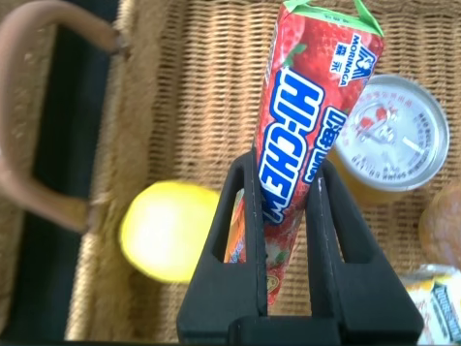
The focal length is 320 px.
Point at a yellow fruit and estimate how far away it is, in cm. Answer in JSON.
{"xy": [169, 216], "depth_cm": 17.8}
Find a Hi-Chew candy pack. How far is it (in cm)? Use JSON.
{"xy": [326, 49], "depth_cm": 8.1}
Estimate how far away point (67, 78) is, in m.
0.257
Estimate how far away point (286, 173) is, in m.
0.105
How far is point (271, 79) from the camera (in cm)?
9.1
